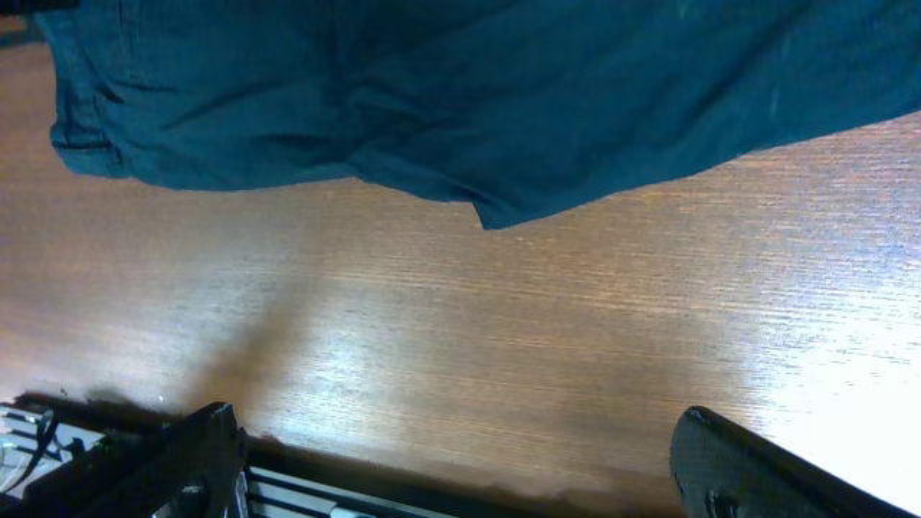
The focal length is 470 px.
How far are the pincers' tips from the navy garment seen at [523, 107]?
A) 17.7 cm
B) 4.5 cm
C) 35.1 cm
D) 8.9 cm
A
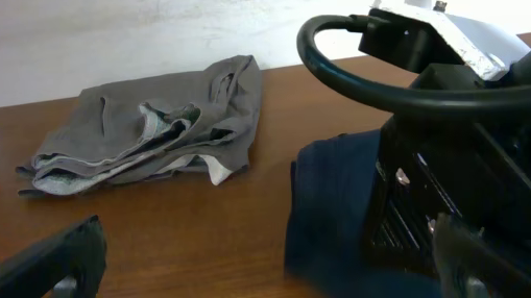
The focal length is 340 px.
How far are the pincers' tips from the navy garment seen at [334, 176]?
A) 11.9 cm
B) 23.5 cm
B
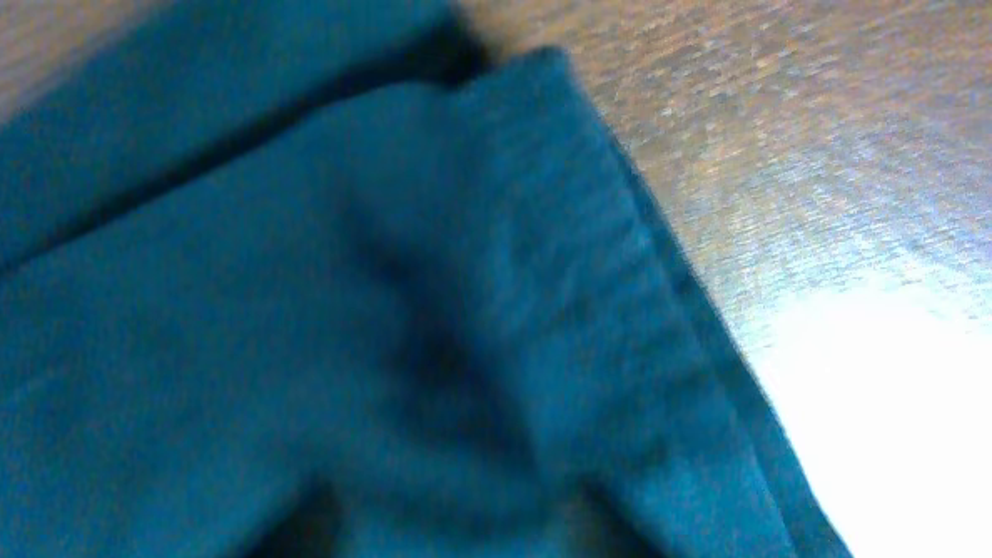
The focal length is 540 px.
How far are the pincers' tips from the navy garment seen at [308, 273]?
A) 9.1 cm
B) 24.6 cm
C) 15.0 cm
D) 5.5 cm
D
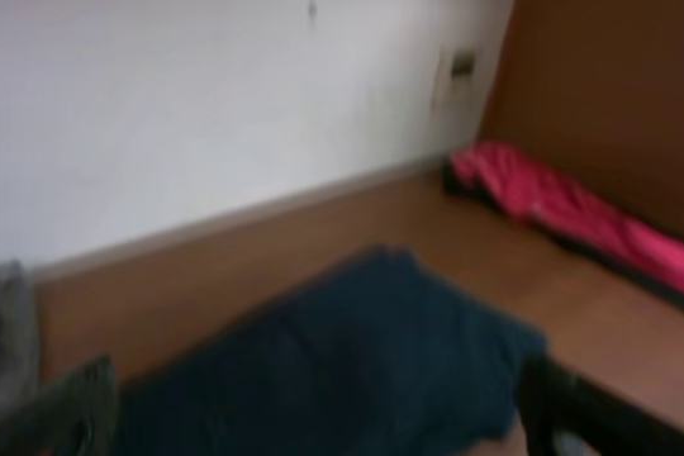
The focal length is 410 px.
How far are the pincers' tips from the navy garment seen at [370, 369]?
A) 41.3 cm
B) 59.0 cm
C) 28.9 cm
A
